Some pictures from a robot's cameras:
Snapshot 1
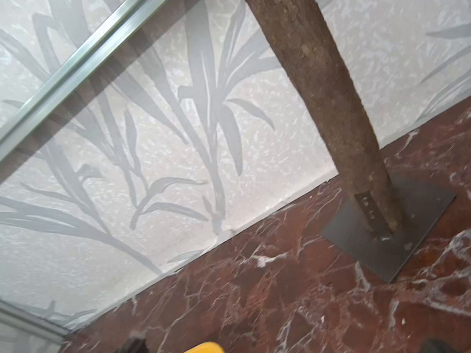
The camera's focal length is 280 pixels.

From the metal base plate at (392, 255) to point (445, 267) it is 62 millimetres.
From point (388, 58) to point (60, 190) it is 661 millimetres.
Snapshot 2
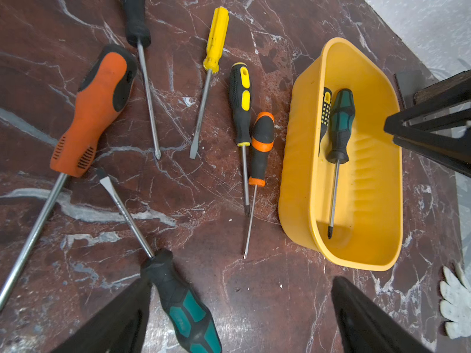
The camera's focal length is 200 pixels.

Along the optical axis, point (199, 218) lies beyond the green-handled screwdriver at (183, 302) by 40 millimetres.
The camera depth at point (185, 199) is 192 millimetres.
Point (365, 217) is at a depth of 285 millimetres.
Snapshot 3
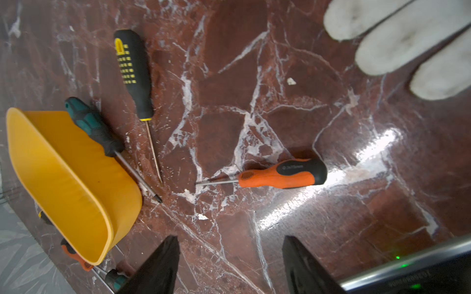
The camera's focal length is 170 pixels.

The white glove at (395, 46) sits 115 millimetres from the camera.
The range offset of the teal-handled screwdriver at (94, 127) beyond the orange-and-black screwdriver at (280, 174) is 90 millimetres.
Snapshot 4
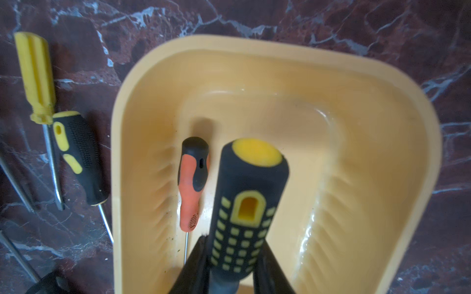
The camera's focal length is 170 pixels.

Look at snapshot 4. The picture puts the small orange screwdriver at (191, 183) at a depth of 133 millimetres.
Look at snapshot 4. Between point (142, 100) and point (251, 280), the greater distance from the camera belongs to point (251, 280).
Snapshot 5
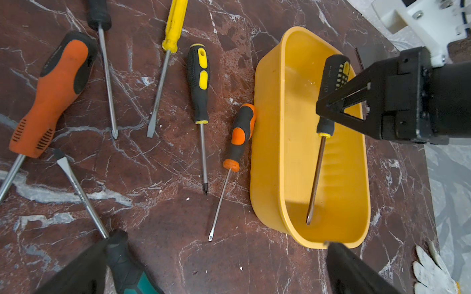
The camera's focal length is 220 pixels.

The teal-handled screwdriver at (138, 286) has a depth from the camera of 175 millimetres.
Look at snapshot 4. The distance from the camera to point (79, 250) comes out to 196 millimetres.
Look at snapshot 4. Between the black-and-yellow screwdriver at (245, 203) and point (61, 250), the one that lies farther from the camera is point (61, 250).
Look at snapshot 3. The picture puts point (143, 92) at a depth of 203 millimetres.
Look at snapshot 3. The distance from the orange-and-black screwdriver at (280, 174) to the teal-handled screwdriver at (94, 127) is 268 millimetres.
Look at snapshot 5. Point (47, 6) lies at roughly 177 millimetres from the camera.
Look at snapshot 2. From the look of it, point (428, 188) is 447 millimetres from the camera.
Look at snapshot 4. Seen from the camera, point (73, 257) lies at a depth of 199 millimetres.
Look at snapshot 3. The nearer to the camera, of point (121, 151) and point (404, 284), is point (404, 284).
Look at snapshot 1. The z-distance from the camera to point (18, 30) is 472 millimetres.
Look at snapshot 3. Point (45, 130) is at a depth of 232 millimetres.
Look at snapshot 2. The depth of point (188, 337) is 153 millimetres.
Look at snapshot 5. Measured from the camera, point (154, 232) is 211 millimetres away.
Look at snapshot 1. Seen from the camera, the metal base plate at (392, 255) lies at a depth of 340 millimetres.
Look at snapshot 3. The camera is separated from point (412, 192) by 137 millimetres.
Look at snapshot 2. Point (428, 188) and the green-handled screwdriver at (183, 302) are 571 millimetres apart.
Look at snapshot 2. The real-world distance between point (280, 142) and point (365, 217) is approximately 166 millimetres.
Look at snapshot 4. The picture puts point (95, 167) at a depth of 156 millimetres.
